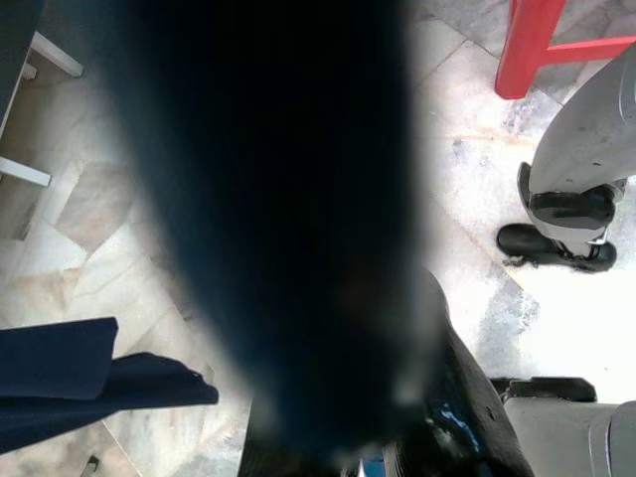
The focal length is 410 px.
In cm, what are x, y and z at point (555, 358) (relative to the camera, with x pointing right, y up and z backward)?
(40.0, -20.6, -69.2)

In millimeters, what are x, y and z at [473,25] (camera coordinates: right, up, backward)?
(330, 463, -876)

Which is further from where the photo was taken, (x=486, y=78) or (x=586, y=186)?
(x=486, y=78)

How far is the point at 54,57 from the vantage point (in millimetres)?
1178

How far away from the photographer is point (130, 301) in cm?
103.8

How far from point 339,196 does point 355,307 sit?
0.098ft

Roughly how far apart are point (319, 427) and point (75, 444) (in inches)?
48.01

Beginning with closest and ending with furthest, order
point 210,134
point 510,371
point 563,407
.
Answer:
1. point 210,134
2. point 563,407
3. point 510,371

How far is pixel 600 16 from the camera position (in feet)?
2.59

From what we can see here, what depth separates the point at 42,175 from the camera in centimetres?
119.4

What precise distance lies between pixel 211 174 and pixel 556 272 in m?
0.76

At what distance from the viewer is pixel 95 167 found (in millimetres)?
1182

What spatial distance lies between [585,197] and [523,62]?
45.3cm

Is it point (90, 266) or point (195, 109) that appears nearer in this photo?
point (195, 109)

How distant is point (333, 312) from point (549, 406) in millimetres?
325

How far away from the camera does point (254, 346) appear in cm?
8.3

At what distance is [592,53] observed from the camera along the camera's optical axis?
68.7cm

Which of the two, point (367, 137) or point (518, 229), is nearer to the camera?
point (367, 137)

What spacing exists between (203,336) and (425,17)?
896 millimetres

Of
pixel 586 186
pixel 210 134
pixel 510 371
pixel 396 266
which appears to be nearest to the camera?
pixel 396 266

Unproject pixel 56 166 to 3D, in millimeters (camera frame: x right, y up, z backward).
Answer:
(-821, 222, -1247)

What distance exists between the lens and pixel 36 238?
1.21m

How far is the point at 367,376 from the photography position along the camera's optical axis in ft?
0.22
